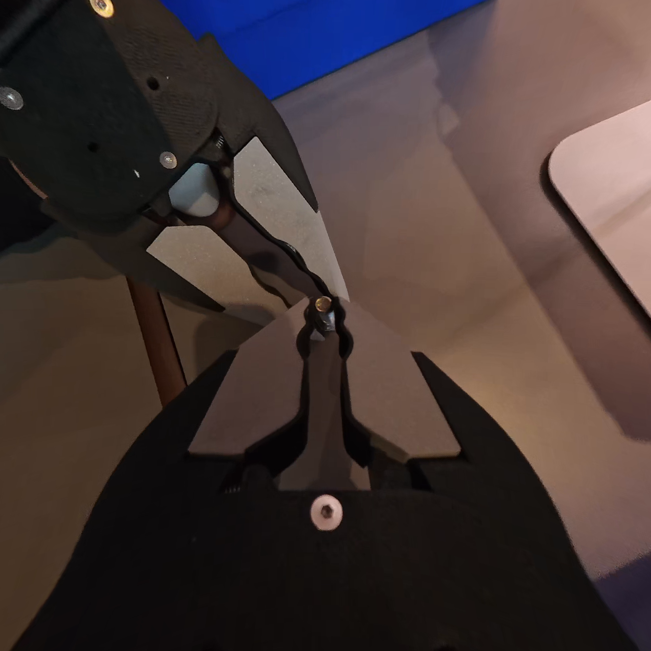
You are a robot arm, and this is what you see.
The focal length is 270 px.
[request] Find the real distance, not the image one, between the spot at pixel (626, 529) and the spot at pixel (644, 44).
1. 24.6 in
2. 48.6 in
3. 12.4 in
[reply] 3. 12.4 in
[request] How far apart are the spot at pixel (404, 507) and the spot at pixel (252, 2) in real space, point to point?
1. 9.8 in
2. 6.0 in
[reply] 1. 9.8 in
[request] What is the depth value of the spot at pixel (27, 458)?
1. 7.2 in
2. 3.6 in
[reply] 1. 7.2 in
